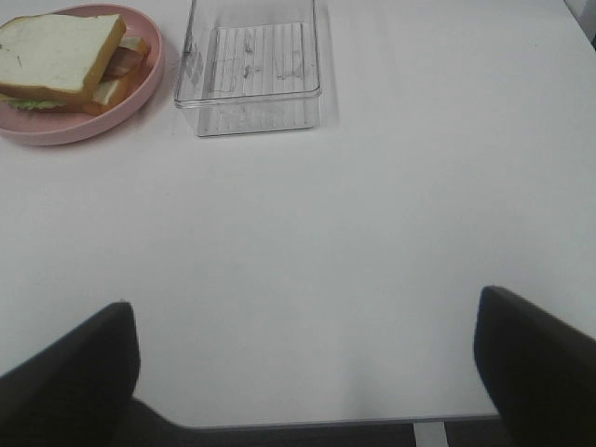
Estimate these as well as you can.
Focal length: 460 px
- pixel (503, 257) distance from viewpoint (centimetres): 35.0
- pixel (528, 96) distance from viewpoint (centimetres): 43.7
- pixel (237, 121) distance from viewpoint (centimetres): 42.8
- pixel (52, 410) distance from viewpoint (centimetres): 8.3
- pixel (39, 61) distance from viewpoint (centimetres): 45.9
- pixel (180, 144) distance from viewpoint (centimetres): 44.3
